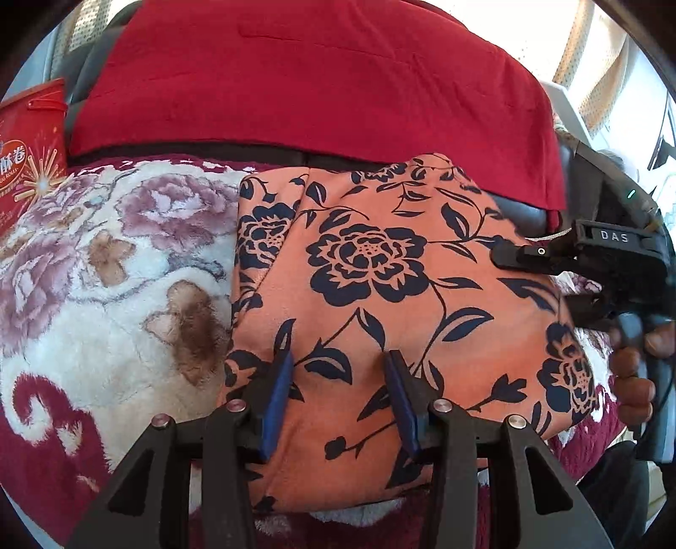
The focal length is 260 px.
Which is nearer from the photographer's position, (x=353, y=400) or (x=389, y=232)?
(x=353, y=400)

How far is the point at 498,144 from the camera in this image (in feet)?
1.582

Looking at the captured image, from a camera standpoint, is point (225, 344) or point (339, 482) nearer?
point (339, 482)

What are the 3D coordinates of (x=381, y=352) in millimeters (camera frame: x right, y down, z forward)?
(21, 30, 115)

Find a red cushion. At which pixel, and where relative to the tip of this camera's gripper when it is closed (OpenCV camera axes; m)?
[312,76], offset (-0.045, -0.450, 0.253)

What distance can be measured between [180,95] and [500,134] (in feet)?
2.413

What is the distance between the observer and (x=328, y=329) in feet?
0.399

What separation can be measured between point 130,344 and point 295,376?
11.8cm

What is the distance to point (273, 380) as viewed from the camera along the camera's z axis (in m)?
0.090

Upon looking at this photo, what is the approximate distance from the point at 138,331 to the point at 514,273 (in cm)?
25.4

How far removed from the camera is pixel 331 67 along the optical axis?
1.255ft

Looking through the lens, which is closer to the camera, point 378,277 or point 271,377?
point 271,377

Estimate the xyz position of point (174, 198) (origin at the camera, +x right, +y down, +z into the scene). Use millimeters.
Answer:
(-182, -100, 238)

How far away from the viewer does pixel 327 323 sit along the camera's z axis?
12.3 centimetres

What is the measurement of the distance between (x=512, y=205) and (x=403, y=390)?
66.7 centimetres

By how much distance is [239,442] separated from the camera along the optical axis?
6.1 centimetres

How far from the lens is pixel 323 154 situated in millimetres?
447

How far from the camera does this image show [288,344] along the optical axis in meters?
0.118
